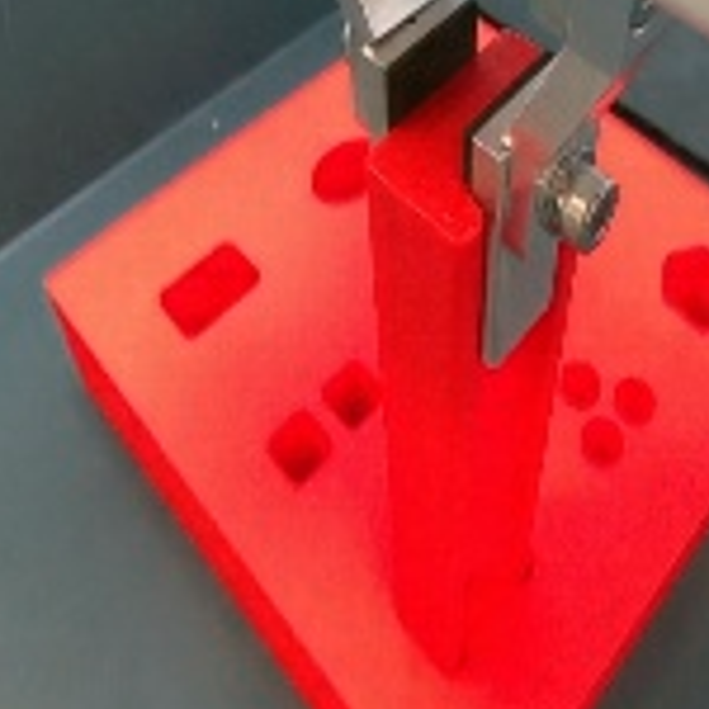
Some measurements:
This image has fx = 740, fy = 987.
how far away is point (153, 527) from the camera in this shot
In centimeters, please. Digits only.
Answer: 30.1
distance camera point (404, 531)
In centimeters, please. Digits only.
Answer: 18.8
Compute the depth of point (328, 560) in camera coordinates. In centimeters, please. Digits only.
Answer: 23.3
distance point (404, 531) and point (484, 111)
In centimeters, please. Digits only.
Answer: 9.0
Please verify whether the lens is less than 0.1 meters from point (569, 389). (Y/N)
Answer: N
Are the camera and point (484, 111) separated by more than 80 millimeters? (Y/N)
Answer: Y
